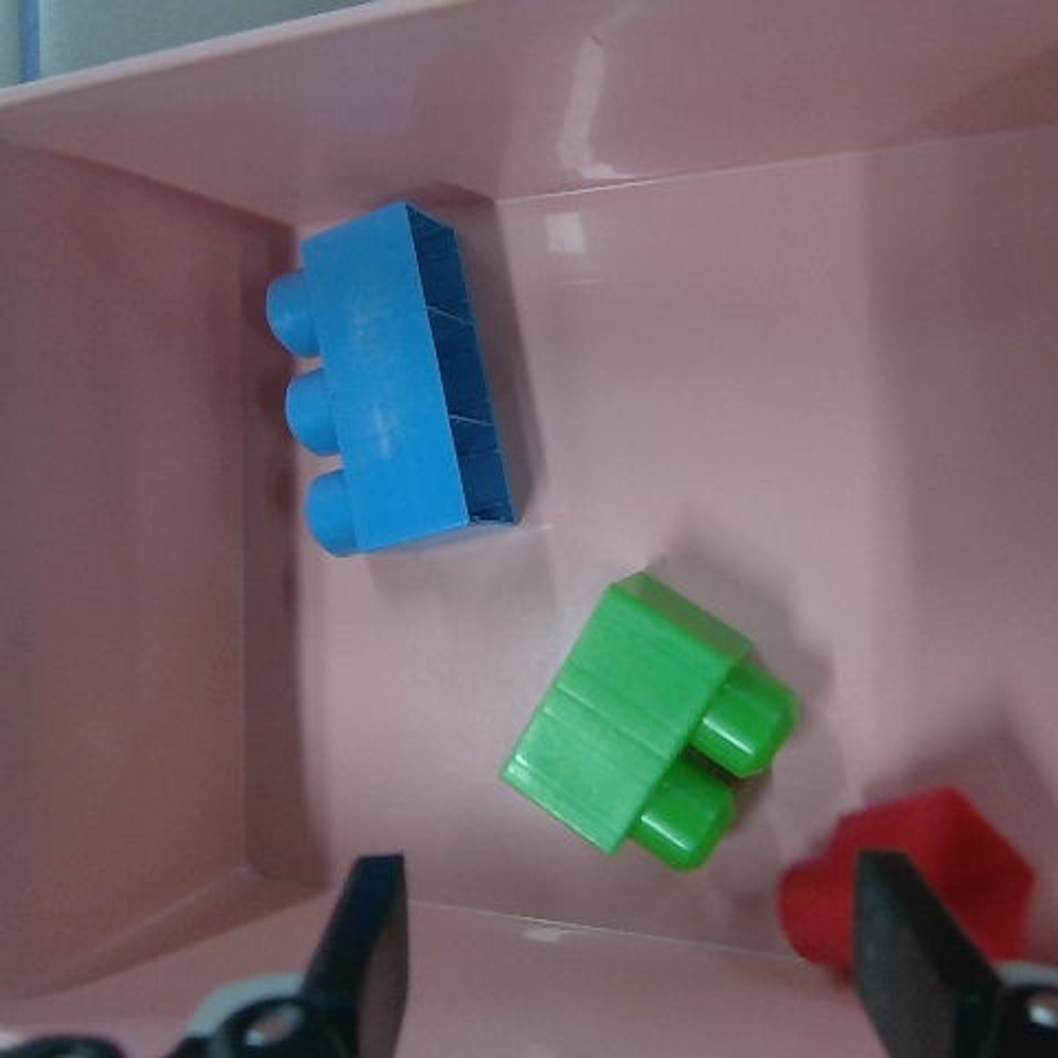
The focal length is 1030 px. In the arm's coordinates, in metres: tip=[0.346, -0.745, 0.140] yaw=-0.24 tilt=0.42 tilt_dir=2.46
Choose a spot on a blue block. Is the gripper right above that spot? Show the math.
Blue block: pixel (397, 397)
Going straight down, the gripper lands at: (760, 776)
Error right in the image ≈ -0.096 m
Error up in the image ≈ 0.104 m
Image right, in the arm's axes = (cos(yaw), sin(yaw)) = (cos(-0.24), sin(-0.24)) = (0.971, -0.238)
Image up, in the arm's axes = (-sin(yaw), cos(yaw)) = (0.238, 0.971)
Move = error right * image right + error up * image up = -0.096 * (0.971, -0.238) + 0.104 * (0.238, 0.971) = (-0.068, 0.124) m
Target = tip + move = (0.346, -0.745) + (-0.068, 0.124) = (0.278, -0.621) m
Length of the move = sqrt((-0.068)^2 + 0.124^2) = 0.141 m
Lined up (within 0.02 m)? 0.141 >= 0.02, so no
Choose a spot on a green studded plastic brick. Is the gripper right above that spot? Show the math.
Green studded plastic brick: pixel (657, 695)
Going straight down, the gripper lands at: (760, 776)
Error right in the image ≈ -0.024 m
Error up in the image ≈ 0.021 m
Image right, in the arm's axes = (cos(yaw), sin(yaw)) = (cos(-0.24), sin(-0.24)) = (0.971, -0.238)
Image up, in the arm's axes = (-sin(yaw), cos(yaw)) = (0.238, 0.971)
Move = error right * image right + error up * image up = -0.024 * (0.971, -0.238) + 0.021 * (0.238, 0.971) = (-0.018, 0.026) m
Target = tip + move = (0.346, -0.745) + (-0.018, 0.026) = (0.328, -0.719) m
Length of the move = sqrt((-0.018)^2 + 0.026^2) = 0.032 m
Lined up (within 0.02 m)? 0.032 >= 0.02, so no
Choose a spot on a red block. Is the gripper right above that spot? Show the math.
Red block: pixel (959, 854)
Going straight down, the gripper lands at: (760, 776)
Error right in the image ≈ 0.047 m
Error up in the image ≈ -0.013 m
Image right, in the arm's axes = (cos(yaw), sin(yaw)) = (cos(-0.24), sin(-0.24)) = (0.971, -0.238)
Image up, in the arm's axes = (-sin(yaw), cos(yaw)) = (0.238, 0.971)
Move = error right * image right + error up * image up = 0.047 * (0.971, -0.238) + (-0.013) * (0.238, 0.971) = (0.043, -0.024) m
Target = tip + move = (0.346, -0.745) + (0.043, -0.024) = (0.389, -0.769) m
Length of the move = sqrt(0.043^2 + (-0.024)^2) = 0.049 m
Lined up (within 0.02 m)? 0.049 >= 0.02, so no
